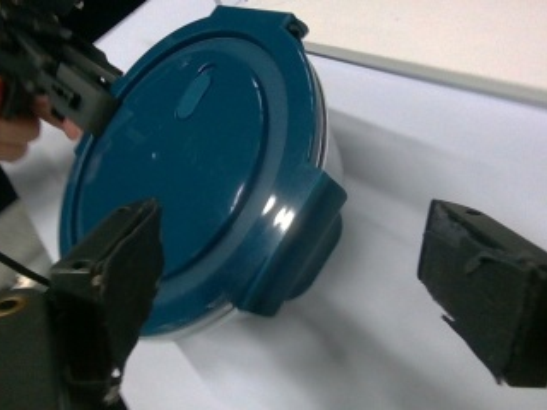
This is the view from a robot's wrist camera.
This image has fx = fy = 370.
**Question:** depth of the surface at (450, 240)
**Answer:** 8.9 cm

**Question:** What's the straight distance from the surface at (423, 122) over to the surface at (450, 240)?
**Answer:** 14.6 cm

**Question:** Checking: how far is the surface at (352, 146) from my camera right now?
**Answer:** 22.7 cm

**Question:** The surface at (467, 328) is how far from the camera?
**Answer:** 8.4 cm

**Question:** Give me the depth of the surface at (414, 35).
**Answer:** 24.2 cm

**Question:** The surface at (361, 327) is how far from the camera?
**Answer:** 16.7 cm

